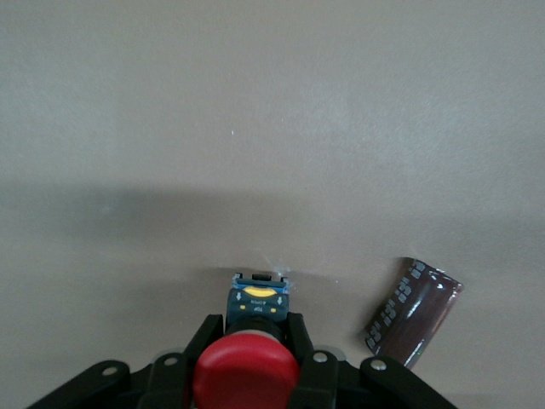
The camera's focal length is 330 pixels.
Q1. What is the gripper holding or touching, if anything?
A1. A small blue object with a yellow mark

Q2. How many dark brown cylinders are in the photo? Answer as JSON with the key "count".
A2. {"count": 1}

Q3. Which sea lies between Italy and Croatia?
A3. The Adriatic Sea lies between Italy and Croatia.

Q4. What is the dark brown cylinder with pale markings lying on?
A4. A plain greyish surface

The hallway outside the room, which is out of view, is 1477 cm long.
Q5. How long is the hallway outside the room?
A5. 1477 cm

Q6. Is the red button at pixel (245, 372) at a shallower depth than the spot at (130, 65)? Yes or no?
A6. yes

